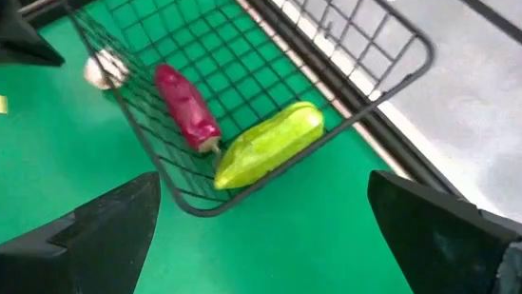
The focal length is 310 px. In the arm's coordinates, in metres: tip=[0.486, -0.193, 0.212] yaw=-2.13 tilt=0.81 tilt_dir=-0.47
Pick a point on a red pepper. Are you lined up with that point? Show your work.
Red pepper: at (187, 107)
Going straight down, the gripper lands at: (269, 244)
Error right in the picture ≈ -0.082 m
Error up in the picture ≈ 0.135 m
Picture right, in the arm's axes = (cos(yaw), sin(yaw)) = (cos(-2.13), sin(-2.13)) = (-0.531, -0.848)
Picture up, in the arm's axes = (-sin(yaw), cos(yaw)) = (0.848, -0.531)
Move = error right · picture right + error up · picture up = -0.082 · (-0.531, -0.848) + 0.135 · (0.848, -0.531) = (0.158, -0.002) m
New position = tip + move = (0.486, -0.193) + (0.158, -0.002) = (0.644, -0.195) m
Distance to move = √(0.158² + (-0.002)²) = 0.158 m
Lined up (within 0.02 m)? 0.158 ≥ 0.02, so no
